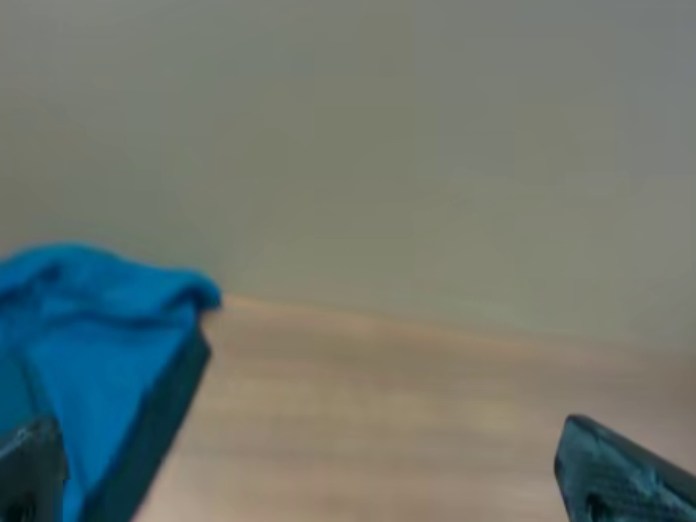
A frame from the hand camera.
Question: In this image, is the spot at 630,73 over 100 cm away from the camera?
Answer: no

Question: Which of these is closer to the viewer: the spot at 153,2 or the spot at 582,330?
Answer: The closer one is the spot at 153,2.

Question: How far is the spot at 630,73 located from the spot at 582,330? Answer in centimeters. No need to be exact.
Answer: About 33 cm.

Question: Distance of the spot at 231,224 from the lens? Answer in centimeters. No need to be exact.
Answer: It's 57 cm away.

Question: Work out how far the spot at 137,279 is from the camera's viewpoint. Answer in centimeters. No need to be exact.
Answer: That's 54 cm.

